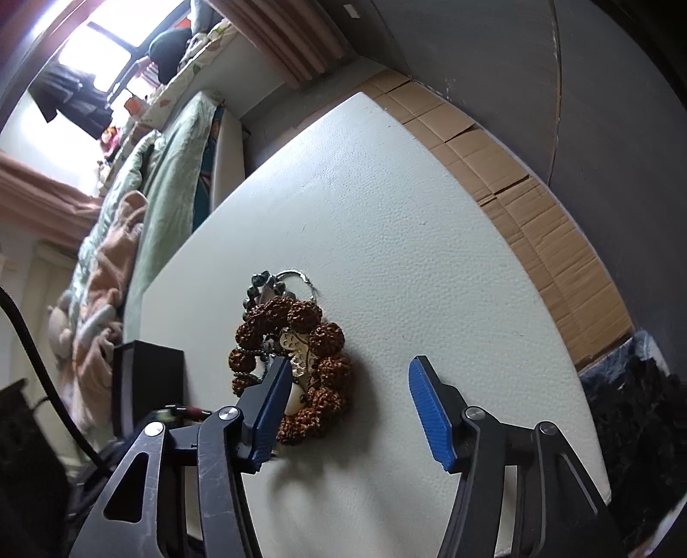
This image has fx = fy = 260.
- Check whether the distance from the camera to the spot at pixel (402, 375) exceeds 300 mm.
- No
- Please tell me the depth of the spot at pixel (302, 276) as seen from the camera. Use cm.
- About 17.5 cm.
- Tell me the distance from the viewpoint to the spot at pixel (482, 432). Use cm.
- The camera is 6.4 cm from the spot at pixel (482, 432).
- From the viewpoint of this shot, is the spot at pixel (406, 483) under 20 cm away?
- Yes
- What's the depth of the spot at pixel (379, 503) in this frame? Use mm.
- Looks like 107 mm.
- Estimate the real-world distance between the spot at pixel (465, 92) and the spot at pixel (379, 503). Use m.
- Roughly 0.896 m.
